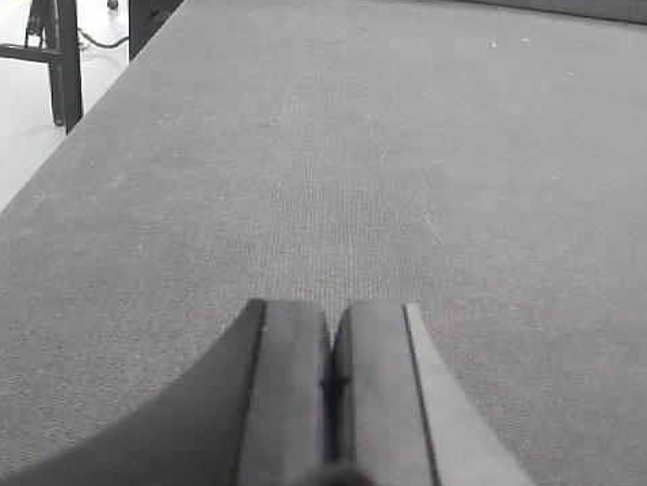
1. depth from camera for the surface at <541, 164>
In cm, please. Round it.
I'd say 50 centimeters.
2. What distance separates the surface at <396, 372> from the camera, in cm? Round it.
The surface at <396, 372> sits about 10 centimeters away.
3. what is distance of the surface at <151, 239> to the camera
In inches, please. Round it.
It's about 14 inches away.
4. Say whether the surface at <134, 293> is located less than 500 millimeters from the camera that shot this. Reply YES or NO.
YES
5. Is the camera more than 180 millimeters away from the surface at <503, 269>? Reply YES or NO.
YES
